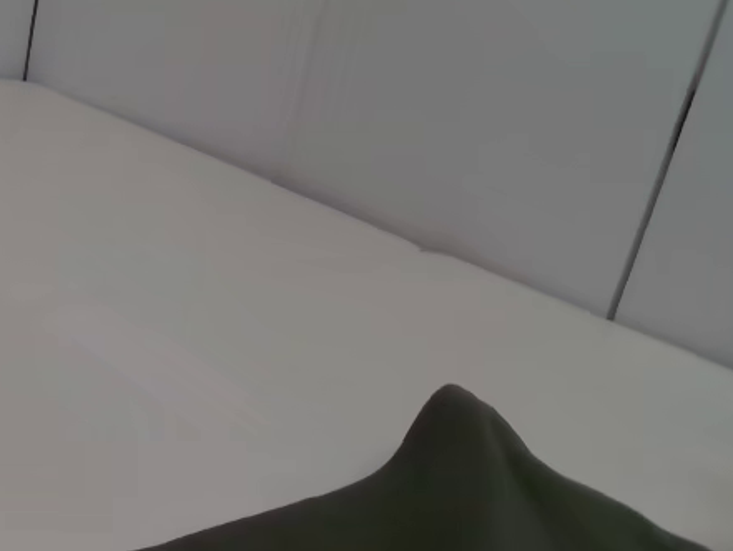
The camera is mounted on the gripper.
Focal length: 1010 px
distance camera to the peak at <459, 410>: 55 cm.
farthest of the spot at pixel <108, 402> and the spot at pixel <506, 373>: The spot at pixel <506, 373>.
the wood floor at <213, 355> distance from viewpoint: Wood floor not visible.
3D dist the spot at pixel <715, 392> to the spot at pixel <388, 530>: 43 cm.
